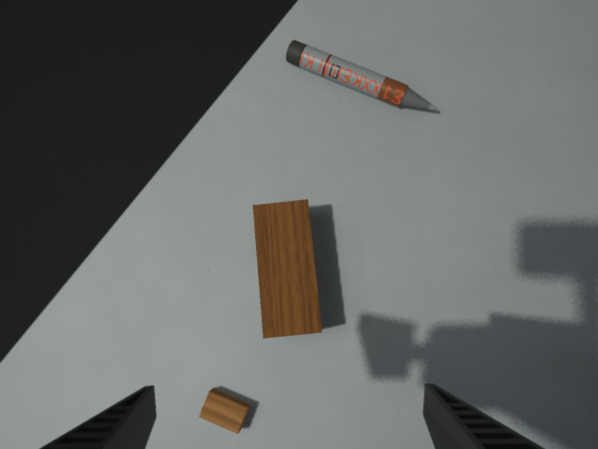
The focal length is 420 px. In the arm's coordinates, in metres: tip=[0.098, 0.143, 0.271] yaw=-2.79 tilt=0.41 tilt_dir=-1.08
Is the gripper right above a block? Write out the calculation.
Block: at (286, 269)
Where the gripper would land: (305, 347)
Error right in the image ≈ -0.012 m
Error up in the image ≈ 0.052 m
Image right, in the arm's axes = (cos(yaw), sin(yaw)) = (cos(-2.79), sin(-2.79)) = (-0.939, -0.344)
Image up, in the arm's axes = (-sin(yaw), cos(yaw)) = (0.344, -0.939)
Move = error right · image right + error up · image up = -0.012 · (-0.939, -0.344) + 0.052 · (0.344, -0.939) = (0.029, -0.045) m
Target = tip + move = (0.098, 0.143) + (0.029, -0.045) = (0.127, 0.098) m
Length of the move = √(0.029² + (-0.045)²) = 0.054 m
Lined up (within 0.02 m)? 0.054 ≥ 0.02, so no
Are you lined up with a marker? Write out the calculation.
Marker: at (355, 77)
Where the gripper would land: (305, 347)
Error right in the image ≈ 0.040 m
Error up in the image ≈ 0.201 m
Image right, in the arm's axes = (cos(yaw), sin(yaw)) = (cos(-2.79), sin(-2.79)) = (-0.939, -0.344)
Image up, in the arm's axes = (-sin(yaw), cos(yaw)) = (0.344, -0.939)
Move = error right · image right + error up · image up = 0.040 · (-0.939, -0.344) + 0.201 · (0.344, -0.939) = (0.032, -0.202) m
Target = tip + move = (0.098, 0.143) + (0.032, -0.202) = (0.130, -0.059) m
Length of the move = √(0.032² + (-0.202)²) = 0.205 m
Lined up (within 0.02 m)? 0.205 ≥ 0.02, so no
